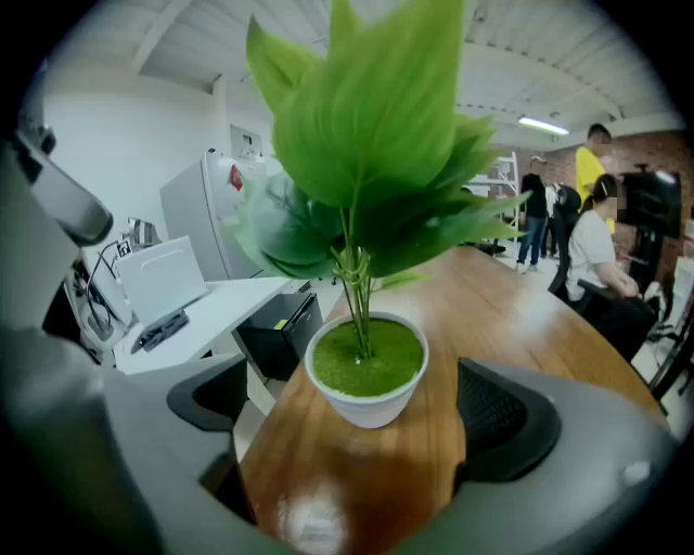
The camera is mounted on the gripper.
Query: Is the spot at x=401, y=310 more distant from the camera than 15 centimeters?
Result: yep
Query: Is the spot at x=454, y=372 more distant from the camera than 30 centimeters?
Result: nope
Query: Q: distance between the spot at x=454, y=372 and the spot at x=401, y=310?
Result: approximately 16.5 centimeters
